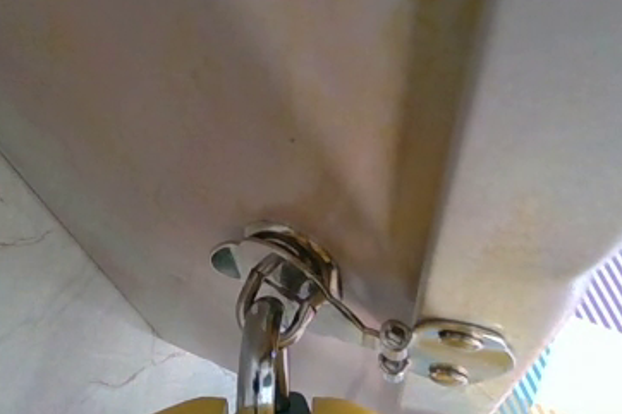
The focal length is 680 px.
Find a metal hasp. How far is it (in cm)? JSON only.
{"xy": [279, 261], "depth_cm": 8.4}
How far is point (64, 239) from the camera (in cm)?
13.5
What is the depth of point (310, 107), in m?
0.061
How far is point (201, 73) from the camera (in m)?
0.064
